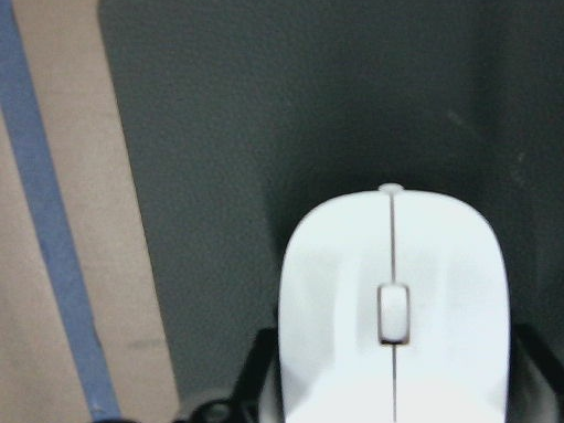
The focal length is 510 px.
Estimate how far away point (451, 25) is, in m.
0.152
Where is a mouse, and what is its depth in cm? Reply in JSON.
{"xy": [393, 314], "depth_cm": 13.4}
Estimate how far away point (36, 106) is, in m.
0.159
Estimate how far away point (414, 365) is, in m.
0.134
